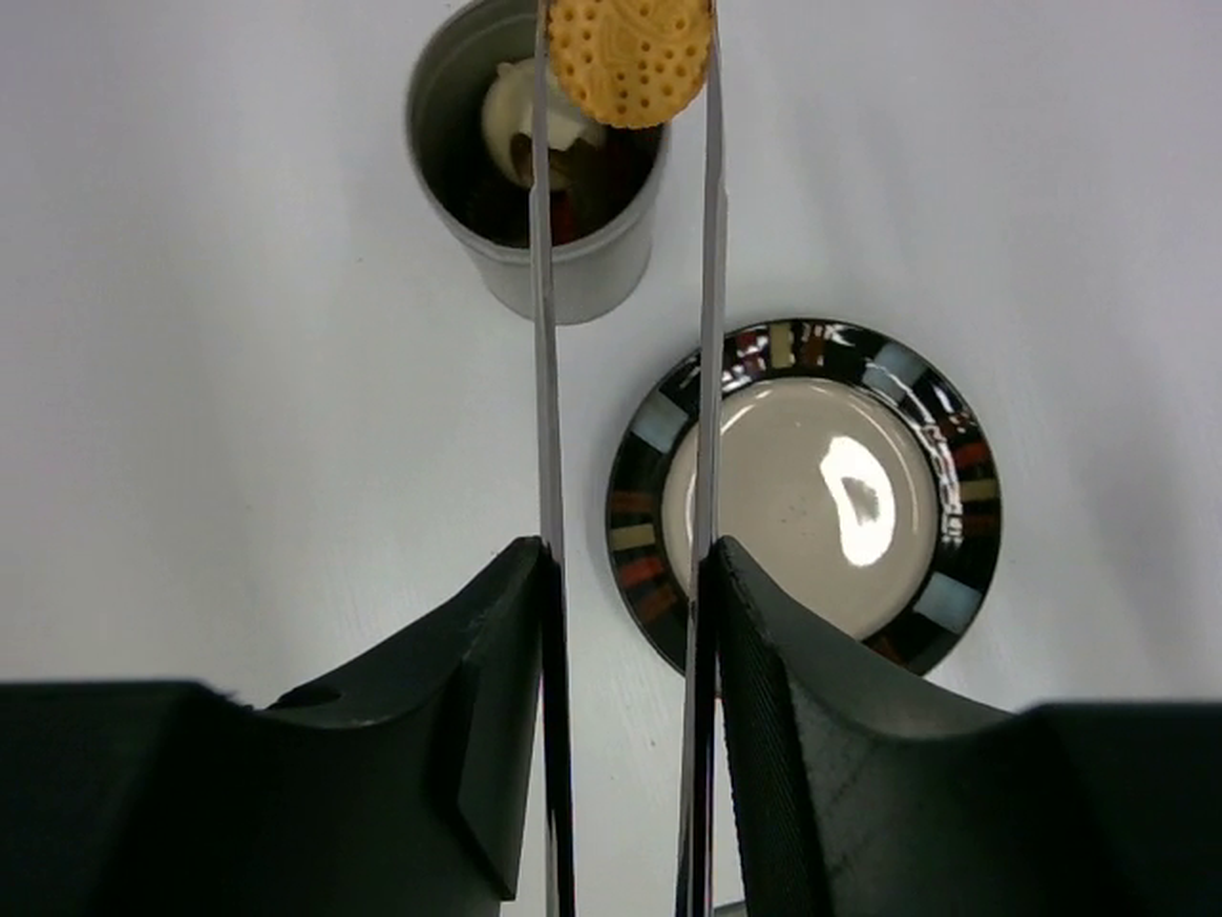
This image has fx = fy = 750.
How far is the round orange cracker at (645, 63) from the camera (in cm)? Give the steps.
Real size ≈ 4.2 cm
Edge pixels: (552, 63), (705, 63)
Size in the image = 705 - 552 = 153 px
Distance from the camera = focal length * real size / size in the image = 750 * 4.2 / 153 = 20.6 cm
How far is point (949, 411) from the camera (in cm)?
42.0
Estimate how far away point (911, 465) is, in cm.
43.1
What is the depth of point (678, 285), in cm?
44.3
